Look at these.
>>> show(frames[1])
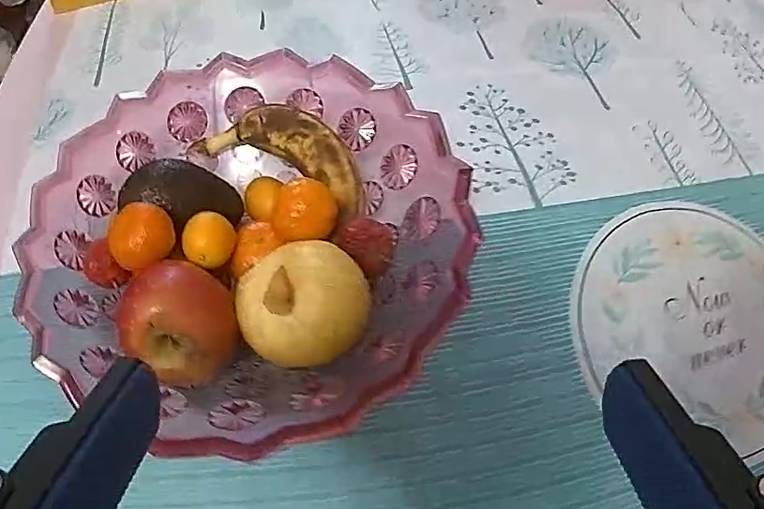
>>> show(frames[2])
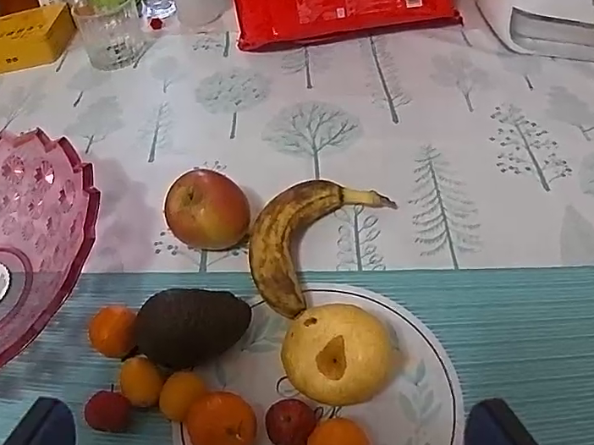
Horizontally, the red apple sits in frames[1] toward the left.
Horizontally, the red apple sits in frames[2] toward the left.
